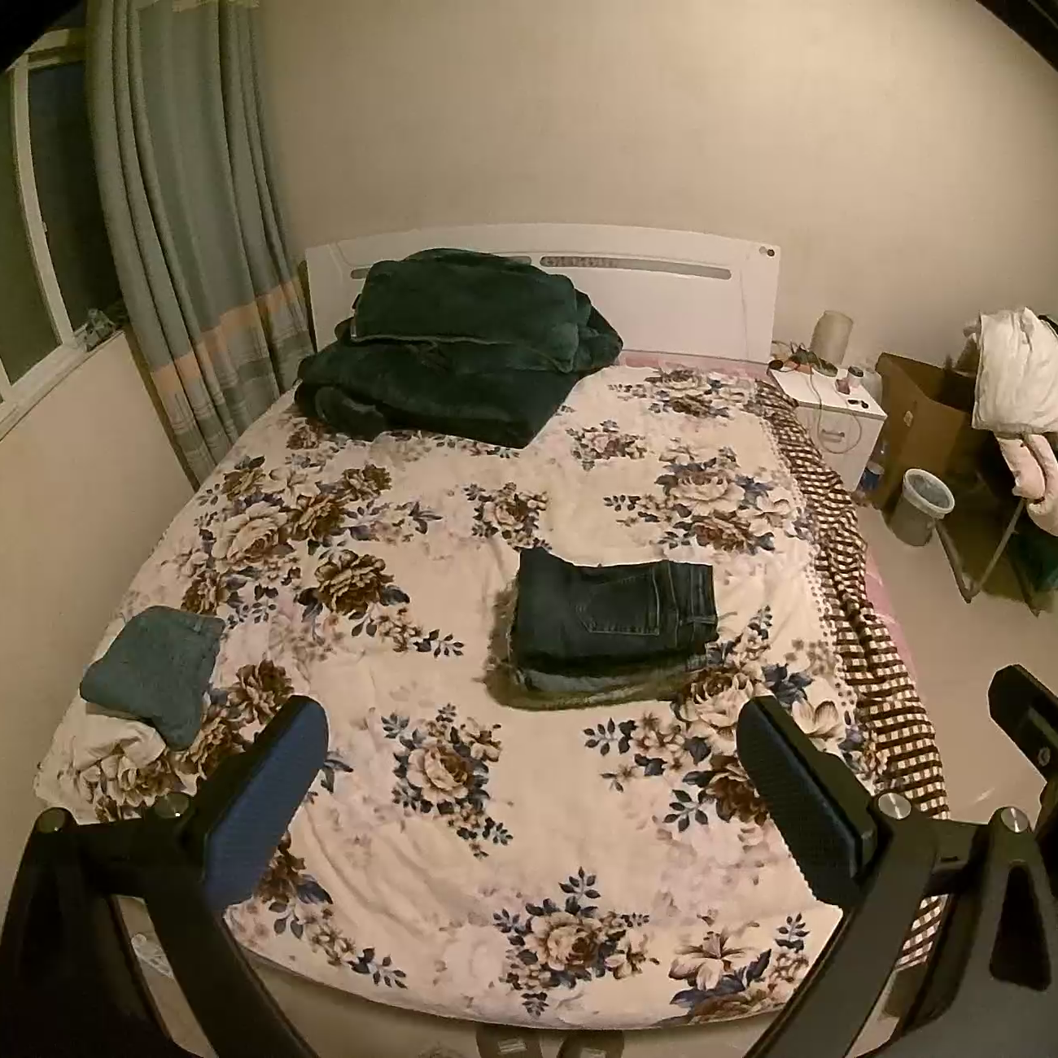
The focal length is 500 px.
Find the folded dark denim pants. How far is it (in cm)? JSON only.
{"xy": [614, 609], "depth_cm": 75.3}
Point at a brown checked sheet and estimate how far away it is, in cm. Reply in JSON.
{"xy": [864, 619], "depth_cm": 86.1}
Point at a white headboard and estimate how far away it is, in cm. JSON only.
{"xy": [681, 286], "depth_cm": 161.4}
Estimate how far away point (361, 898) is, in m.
0.56
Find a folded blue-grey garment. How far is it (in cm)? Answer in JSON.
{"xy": [156, 672], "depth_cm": 71.3}
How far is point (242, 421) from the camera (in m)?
1.48
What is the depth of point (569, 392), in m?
1.49
